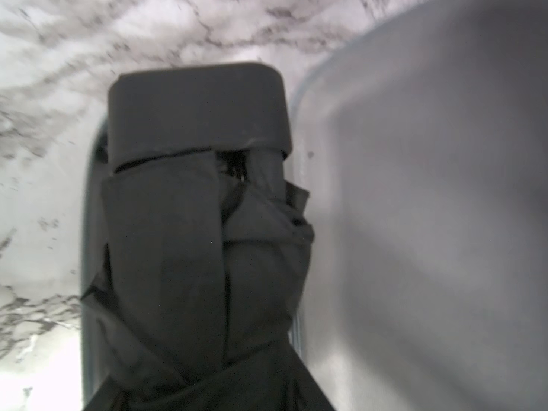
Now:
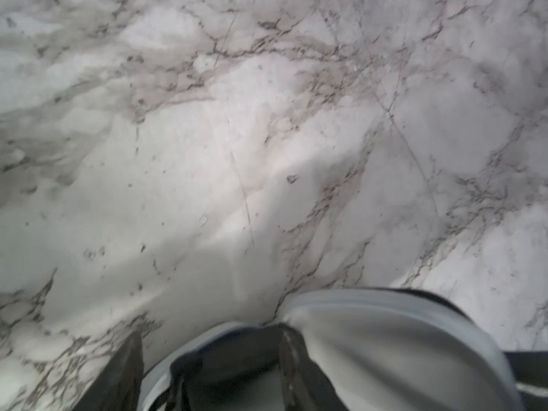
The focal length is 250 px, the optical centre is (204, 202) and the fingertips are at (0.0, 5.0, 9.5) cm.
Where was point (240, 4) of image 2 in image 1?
out of view
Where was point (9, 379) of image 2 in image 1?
out of view
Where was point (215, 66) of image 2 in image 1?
[204, 56]
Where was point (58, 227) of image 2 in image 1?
[24, 193]
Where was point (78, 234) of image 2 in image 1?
[39, 203]
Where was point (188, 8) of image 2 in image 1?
out of view
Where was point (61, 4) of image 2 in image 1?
out of view
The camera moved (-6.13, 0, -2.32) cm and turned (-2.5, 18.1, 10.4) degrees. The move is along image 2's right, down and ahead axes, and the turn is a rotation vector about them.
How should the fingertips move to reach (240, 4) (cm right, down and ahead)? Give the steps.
In image 1: out of view, so can't triangulate
Depth by eye ≈ 15.2 cm
Right of the camera ≈ 2.2 cm
Down from the camera ≈ -11.3 cm
From the fingertips = (right, down, depth) − fingertips = (2.2, -11.3, 15.2) − (0.0, 5.0, 9.5) = (2.2, -16.3, 5.7) cm
Would closing now pinch that exact spot? no
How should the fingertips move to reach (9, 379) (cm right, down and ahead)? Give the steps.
In image 1: out of view, so can't triangulate
Depth by eye ≈ 11.1 cm
Right of the camera ≈ -8.7 cm
Down from the camera ≈ 7.4 cm
From the fingertips = (right, down, depth) − fingertips = (-8.7, 7.4, 11.1) − (0.0, 5.0, 9.5) = (-8.7, 2.4, 1.6) cm
Would closing now pinch that exact spot? no
